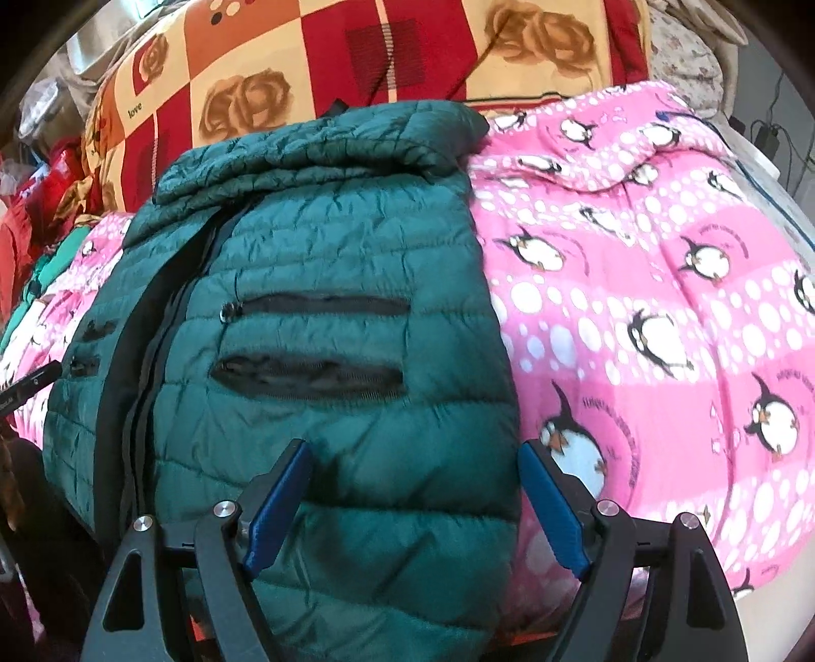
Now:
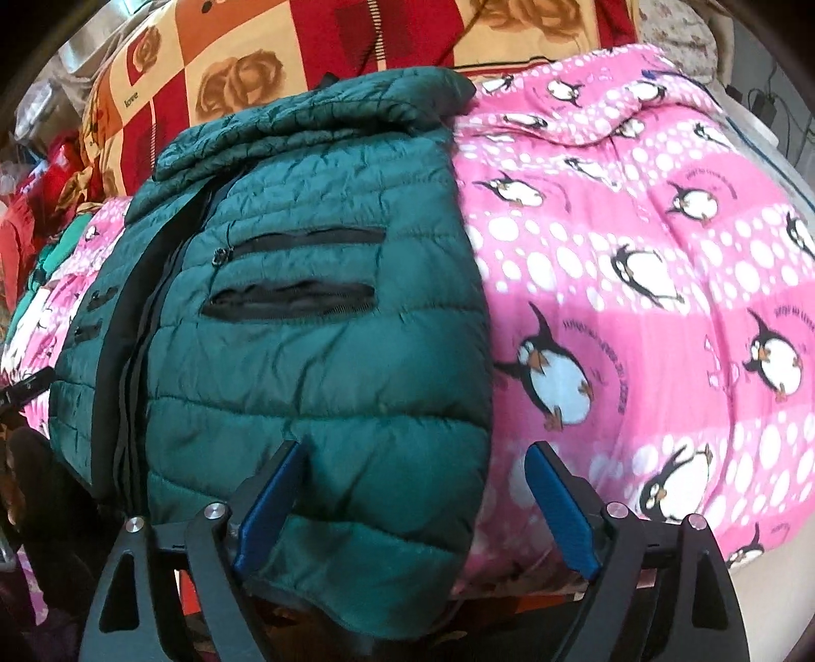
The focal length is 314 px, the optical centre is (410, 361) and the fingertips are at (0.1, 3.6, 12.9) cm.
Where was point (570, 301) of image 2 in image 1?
[589, 377]
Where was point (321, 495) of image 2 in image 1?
[358, 580]
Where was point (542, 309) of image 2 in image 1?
[564, 388]
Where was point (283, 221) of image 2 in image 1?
[298, 279]
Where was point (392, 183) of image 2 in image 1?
[415, 243]
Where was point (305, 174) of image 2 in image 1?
[317, 219]
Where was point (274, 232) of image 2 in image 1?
[288, 291]
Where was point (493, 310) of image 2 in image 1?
[520, 394]
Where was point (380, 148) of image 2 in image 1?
[397, 195]
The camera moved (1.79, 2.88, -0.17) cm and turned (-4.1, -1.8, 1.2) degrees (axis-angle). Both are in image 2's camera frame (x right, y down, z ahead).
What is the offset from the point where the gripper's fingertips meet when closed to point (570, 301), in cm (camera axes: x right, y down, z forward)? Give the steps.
In image 1: (589, 377)
Lens distortion: too large to triangulate
Depth ~ 15.4 cm
Right of the camera ~ 8.7 cm
Down from the camera ~ -3.3 cm
From the fingertips = (right, down, depth) - fingertips = (8.7, -3.3, 15.4) - (0.1, 3.6, 12.9) = (8.6, -6.9, 2.5) cm
Is that point where the fingertips would close? no
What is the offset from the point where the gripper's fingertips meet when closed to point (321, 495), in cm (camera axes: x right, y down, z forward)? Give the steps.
In image 1: (358, 580)
Lens distortion: too large to triangulate
Depth ~ 10.7 cm
Right of the camera ~ -3.4 cm
Down from the camera ~ 5.0 cm
From the fingertips = (right, down, depth) - fingertips = (-3.4, 5.0, 10.7) - (0.1, 3.6, 12.9) = (-3.5, 1.4, -2.2) cm
Is that point where the fingertips would close? maybe
